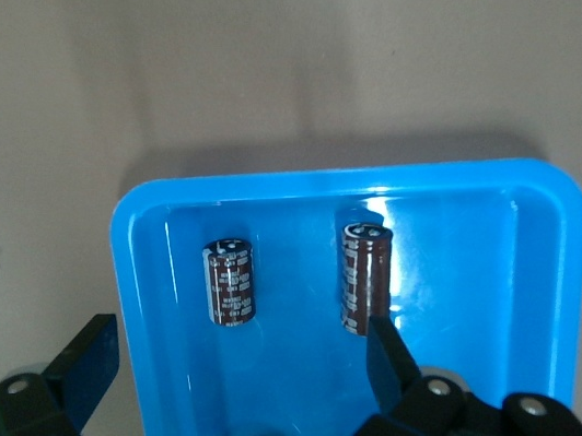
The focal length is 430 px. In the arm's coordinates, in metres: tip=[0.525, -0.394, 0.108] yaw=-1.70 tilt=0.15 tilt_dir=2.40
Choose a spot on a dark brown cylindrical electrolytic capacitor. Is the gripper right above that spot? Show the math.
Dark brown cylindrical electrolytic capacitor: at (228, 260)
Where the gripper would land: (268, 239)
Gap right in the picture ~ -0.021 m
Gap up in the picture ~ -0.004 m
Picture right, in the arm's axes = (cos(yaw), sin(yaw)) = (cos(-1.70), sin(-1.70)) = (-0.129, -0.992)
Picture up, in the arm's axes = (-sin(yaw), cos(yaw)) = (0.992, -0.129)
Move = gap right * picture right + gap up * picture up = -0.021 * (-0.129, -0.992) + (-0.004) * (0.992, -0.129) = (-0.001, 0.021) m
Goal = tip + move = (0.525, -0.394) + (-0.001, 0.021) = (0.524, -0.373) m
Length of the move = sqrt((-0.001)**2 + 0.021**2) = 0.021 m
Lined up (within 0.02 m)? 0.021 >= 0.02, so no
